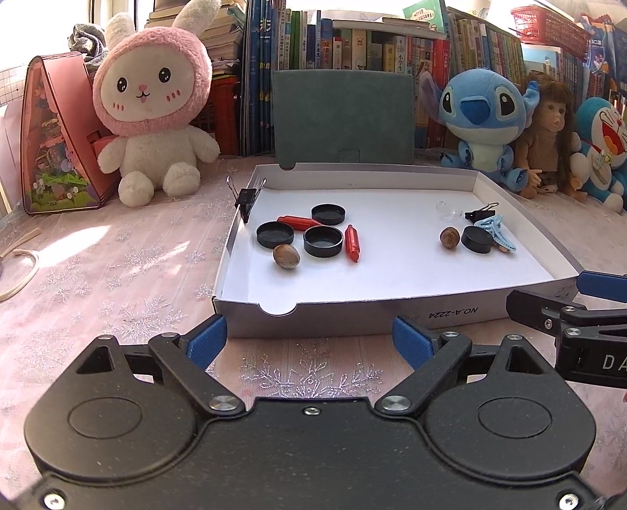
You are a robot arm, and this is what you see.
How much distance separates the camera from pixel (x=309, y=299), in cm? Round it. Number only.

20

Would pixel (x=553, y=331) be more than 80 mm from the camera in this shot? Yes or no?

yes

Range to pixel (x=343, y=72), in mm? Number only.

371

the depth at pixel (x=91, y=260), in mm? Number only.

232

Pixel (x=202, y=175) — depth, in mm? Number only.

392

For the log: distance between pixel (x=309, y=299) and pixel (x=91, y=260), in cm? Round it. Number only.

22

